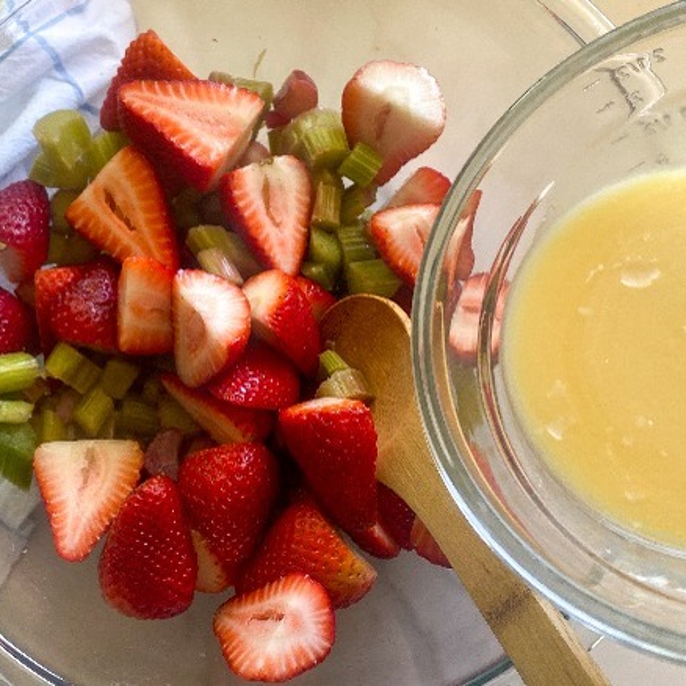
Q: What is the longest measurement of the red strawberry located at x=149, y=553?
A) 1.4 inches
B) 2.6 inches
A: A)
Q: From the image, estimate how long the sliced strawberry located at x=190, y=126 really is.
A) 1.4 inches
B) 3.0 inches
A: A)
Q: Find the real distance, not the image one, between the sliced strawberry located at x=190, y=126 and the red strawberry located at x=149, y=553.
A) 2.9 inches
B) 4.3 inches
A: B)
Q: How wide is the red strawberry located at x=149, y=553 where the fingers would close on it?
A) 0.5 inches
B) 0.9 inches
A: B)
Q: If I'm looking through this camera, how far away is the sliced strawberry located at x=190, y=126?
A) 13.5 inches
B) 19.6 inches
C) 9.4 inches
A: B)
